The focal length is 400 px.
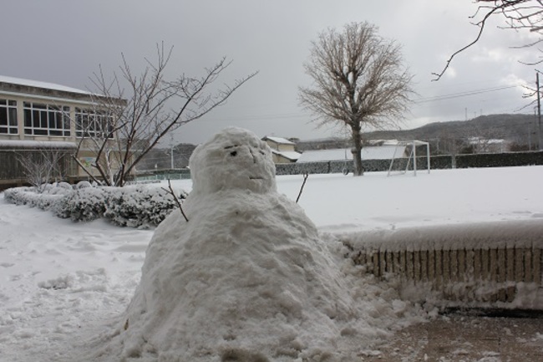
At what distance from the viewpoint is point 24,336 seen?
9.85 ft

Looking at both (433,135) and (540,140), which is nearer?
(540,140)

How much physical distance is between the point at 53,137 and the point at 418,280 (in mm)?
28959

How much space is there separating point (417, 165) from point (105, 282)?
3037 centimetres

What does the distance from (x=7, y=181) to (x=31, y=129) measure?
5117 millimetres

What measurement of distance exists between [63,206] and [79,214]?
2.24 ft

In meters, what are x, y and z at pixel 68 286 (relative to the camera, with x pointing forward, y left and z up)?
(4.41, 2.21, -1.15)

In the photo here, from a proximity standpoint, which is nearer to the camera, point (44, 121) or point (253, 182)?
point (253, 182)

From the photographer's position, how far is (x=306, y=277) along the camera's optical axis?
2.49 m

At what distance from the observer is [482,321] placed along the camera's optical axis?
2723 mm

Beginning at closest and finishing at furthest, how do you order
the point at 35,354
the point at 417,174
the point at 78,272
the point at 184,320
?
the point at 184,320 → the point at 35,354 → the point at 78,272 → the point at 417,174

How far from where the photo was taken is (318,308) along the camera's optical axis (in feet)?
7.84

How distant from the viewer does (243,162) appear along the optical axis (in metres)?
2.82

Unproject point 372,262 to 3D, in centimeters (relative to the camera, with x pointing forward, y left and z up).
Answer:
(312, -79, -63)

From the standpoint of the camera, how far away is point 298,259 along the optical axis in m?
2.54

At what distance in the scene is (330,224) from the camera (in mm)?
7391

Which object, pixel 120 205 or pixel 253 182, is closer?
pixel 253 182

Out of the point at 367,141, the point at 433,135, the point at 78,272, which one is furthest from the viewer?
the point at 433,135

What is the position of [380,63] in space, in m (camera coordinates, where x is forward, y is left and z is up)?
(26.53, -7.16, 7.74)

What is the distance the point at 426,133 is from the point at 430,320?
140ft

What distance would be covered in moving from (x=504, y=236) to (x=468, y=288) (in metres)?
0.44

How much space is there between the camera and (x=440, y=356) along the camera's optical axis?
7.43 ft

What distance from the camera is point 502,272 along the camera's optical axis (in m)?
2.80
